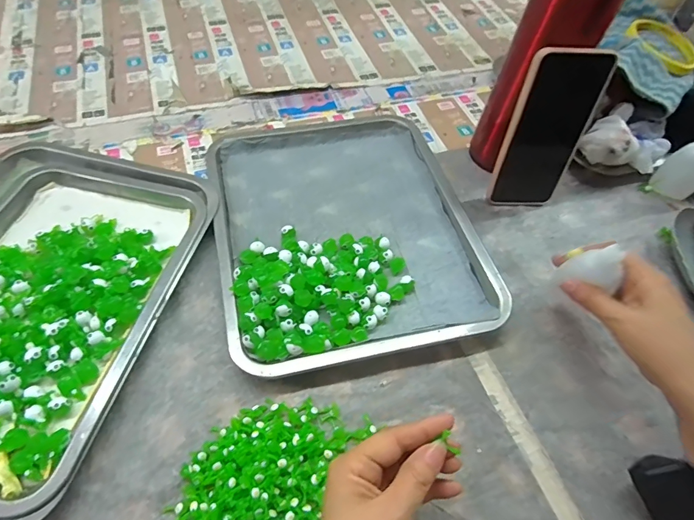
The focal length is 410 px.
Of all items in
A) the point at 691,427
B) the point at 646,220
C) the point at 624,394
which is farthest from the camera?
the point at 646,220

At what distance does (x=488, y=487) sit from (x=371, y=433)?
0.316 feet

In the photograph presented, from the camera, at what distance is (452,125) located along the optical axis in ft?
1.89

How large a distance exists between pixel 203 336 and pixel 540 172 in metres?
0.47

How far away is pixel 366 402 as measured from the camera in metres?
0.35

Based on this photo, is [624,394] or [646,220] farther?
[646,220]

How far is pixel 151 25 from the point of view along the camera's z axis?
651 mm

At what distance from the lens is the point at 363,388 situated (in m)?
0.35

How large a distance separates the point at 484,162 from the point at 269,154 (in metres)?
0.26

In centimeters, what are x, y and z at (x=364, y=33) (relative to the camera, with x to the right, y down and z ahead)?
(2.6, -36.4, 68.8)

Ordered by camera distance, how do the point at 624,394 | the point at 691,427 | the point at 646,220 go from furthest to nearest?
the point at 646,220, the point at 624,394, the point at 691,427

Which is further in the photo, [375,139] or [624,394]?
[375,139]

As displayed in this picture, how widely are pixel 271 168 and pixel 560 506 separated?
0.43 meters

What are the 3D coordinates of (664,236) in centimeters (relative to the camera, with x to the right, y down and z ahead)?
(35.0, -2.5, 48.2)

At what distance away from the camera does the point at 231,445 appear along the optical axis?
306 millimetres

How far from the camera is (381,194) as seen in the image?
48.7 cm

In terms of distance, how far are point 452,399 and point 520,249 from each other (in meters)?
0.19

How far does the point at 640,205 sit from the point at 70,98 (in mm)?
727

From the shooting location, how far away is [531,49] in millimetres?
423

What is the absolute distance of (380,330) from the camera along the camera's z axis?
38.7cm

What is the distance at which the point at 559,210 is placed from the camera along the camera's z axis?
0.50m

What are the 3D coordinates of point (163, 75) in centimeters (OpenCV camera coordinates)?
(-26.1, -26.0, 58.1)

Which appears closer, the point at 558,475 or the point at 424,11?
the point at 558,475
